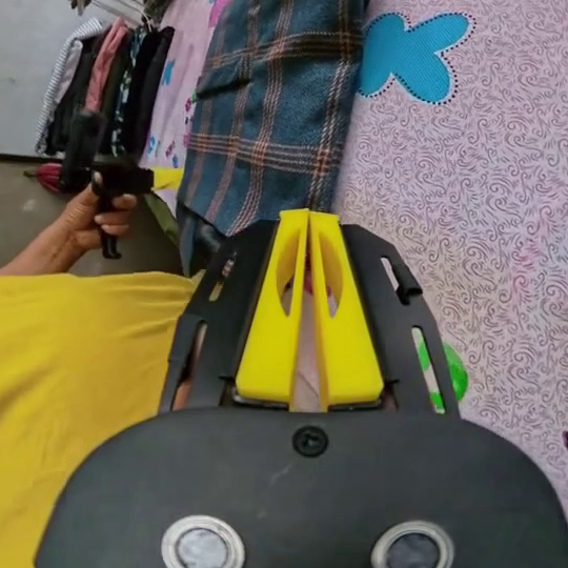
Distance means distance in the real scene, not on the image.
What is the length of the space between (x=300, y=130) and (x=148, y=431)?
231mm

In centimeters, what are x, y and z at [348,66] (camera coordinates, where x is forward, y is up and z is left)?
(18.4, 16.7, -5.0)

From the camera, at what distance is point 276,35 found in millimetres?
210

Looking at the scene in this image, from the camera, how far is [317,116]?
0.207 meters

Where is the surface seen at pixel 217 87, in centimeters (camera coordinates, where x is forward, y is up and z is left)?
(30.2, 23.4, 8.8)

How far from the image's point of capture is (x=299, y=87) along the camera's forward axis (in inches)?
8.36

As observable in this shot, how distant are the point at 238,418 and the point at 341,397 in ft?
0.077

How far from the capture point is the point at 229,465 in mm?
49

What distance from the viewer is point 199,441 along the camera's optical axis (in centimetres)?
5.2

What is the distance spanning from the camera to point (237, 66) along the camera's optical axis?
264 millimetres

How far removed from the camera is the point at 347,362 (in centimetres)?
7.0

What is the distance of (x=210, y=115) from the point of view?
12.92 inches

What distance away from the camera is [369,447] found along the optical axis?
5.0 centimetres

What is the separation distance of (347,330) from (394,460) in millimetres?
35

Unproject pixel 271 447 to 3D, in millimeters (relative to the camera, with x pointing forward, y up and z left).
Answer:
(51, -30, 3)

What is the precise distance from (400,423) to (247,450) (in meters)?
0.028
